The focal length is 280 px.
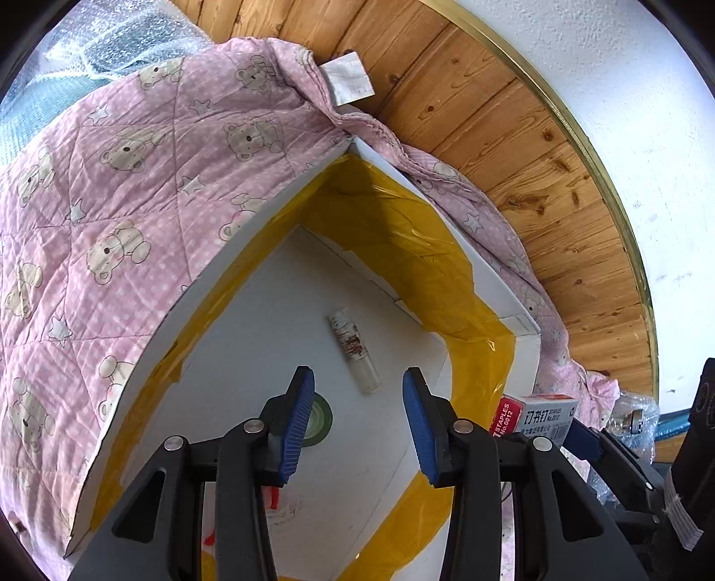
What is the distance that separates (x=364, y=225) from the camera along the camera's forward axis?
21.1cm

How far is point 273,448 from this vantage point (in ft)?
0.229

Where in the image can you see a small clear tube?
[355, 351]

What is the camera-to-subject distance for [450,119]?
259mm

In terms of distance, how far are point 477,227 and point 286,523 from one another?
1.304 feet

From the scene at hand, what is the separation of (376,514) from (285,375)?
6.57 inches

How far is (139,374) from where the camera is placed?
8.3 cm

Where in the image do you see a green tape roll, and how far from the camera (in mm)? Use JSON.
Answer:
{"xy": [320, 420], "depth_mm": 210}

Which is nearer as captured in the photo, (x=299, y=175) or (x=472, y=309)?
(x=299, y=175)

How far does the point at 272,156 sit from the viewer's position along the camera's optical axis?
0.257m

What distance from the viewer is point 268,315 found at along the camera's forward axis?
0.214 metres

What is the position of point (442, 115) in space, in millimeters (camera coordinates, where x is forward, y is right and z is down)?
(258, 99, -220)

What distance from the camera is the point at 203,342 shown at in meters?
0.183

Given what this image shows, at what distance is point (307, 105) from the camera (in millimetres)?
278

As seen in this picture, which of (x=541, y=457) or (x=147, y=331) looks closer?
(x=541, y=457)

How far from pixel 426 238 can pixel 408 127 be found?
7.98 inches

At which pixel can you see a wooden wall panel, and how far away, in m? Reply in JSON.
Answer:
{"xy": [492, 112], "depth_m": 0.225}

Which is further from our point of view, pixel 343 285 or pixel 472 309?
pixel 343 285

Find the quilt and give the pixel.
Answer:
(112,201)

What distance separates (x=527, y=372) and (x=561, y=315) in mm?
326

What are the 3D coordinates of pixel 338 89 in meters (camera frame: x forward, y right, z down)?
(0.244, -0.022, -0.243)
